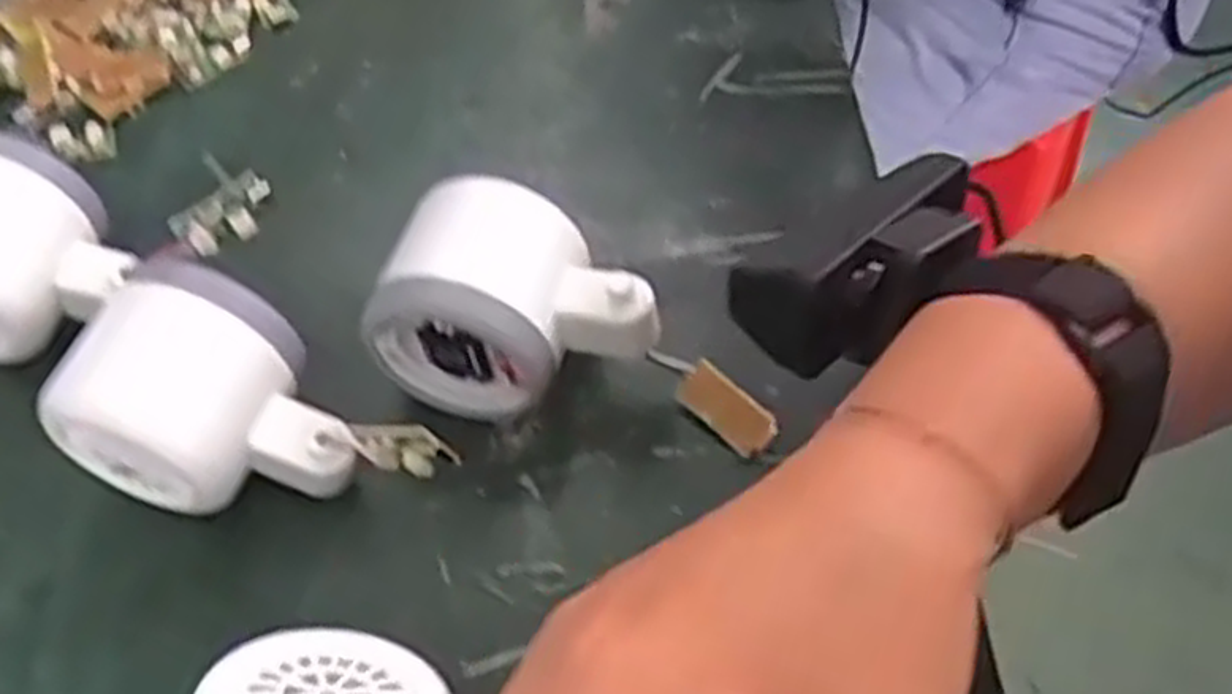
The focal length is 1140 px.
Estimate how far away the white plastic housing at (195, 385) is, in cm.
33.2
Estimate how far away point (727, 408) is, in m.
0.353
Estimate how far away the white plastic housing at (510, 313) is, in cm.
35.1
